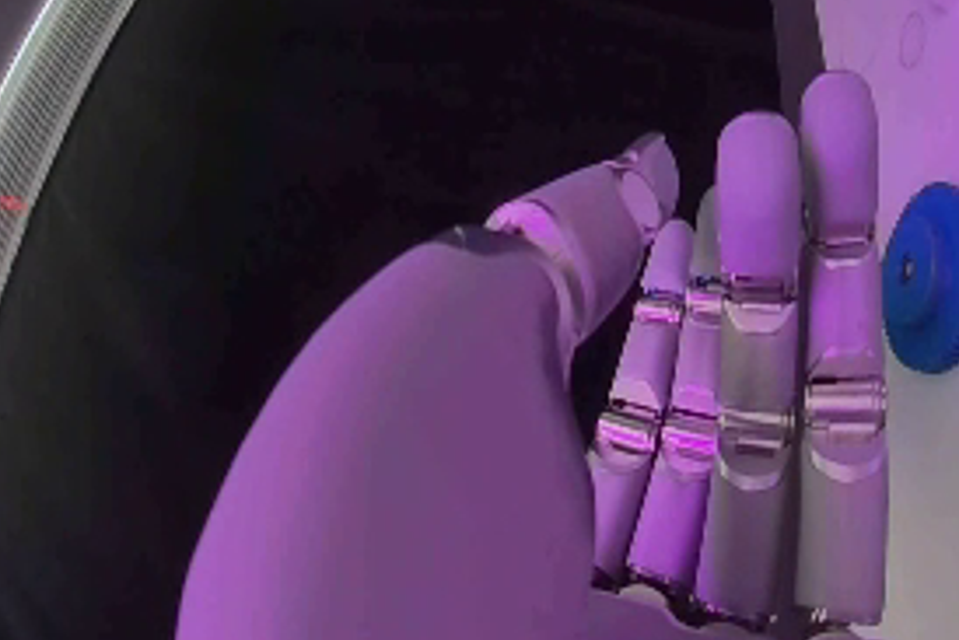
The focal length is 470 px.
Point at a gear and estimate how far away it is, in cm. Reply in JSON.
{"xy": [936, 274], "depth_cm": 12.6}
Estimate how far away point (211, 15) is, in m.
0.889
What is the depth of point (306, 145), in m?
0.774
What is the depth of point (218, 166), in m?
0.784
